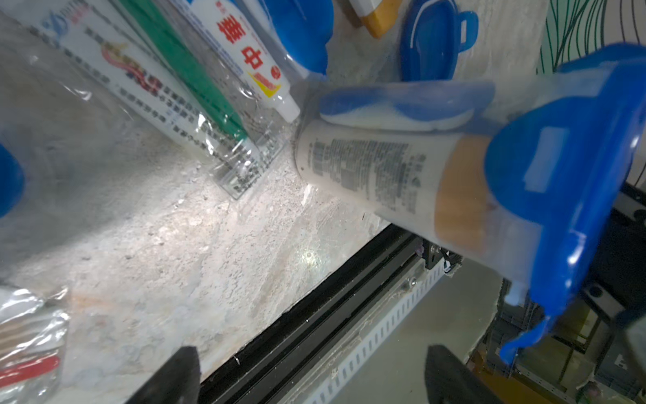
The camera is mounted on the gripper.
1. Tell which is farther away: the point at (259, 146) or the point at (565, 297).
The point at (259, 146)
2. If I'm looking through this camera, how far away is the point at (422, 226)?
About 4.8 in
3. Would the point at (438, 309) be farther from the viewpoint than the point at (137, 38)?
Yes
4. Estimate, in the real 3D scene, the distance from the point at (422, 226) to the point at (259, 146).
About 4.0 in
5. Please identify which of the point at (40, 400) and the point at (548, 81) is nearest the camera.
The point at (548, 81)
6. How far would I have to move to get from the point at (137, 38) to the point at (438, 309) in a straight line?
About 19.3 in
